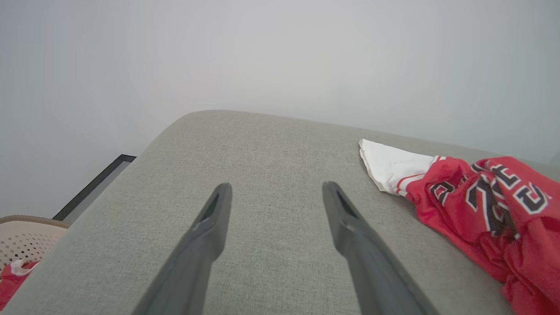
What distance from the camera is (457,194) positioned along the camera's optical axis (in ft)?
0.806

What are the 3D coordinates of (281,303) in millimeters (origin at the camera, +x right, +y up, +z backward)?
(1, -128, -199)

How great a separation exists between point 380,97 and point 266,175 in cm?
41.9

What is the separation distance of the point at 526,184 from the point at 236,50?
1.837 feet

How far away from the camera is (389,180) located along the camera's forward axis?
0.308m

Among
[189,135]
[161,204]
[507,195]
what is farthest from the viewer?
[189,135]

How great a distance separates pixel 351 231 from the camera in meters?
0.072

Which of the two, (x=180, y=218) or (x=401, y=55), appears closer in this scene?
(x=180, y=218)

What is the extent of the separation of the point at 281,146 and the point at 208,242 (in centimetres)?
31.1

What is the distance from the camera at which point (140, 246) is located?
0.231 m

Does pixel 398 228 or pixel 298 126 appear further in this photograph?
pixel 298 126

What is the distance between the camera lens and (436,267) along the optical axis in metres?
0.229

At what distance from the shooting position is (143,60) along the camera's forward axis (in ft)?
1.908

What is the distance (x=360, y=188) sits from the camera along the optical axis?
0.309 metres

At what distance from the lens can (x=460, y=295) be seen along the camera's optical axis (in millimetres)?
211

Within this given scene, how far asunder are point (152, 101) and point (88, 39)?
21.1 centimetres

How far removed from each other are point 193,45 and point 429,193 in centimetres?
57.6

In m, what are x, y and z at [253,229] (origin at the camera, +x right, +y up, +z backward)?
(-0.029, -0.079, -0.251)

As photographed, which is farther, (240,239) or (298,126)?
(298,126)

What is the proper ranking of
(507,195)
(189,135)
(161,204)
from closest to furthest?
(507,195) → (161,204) → (189,135)

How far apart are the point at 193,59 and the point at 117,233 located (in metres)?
0.471

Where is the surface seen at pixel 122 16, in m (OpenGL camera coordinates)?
(-0.377, 0.339, -0.520)

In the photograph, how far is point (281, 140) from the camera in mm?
399
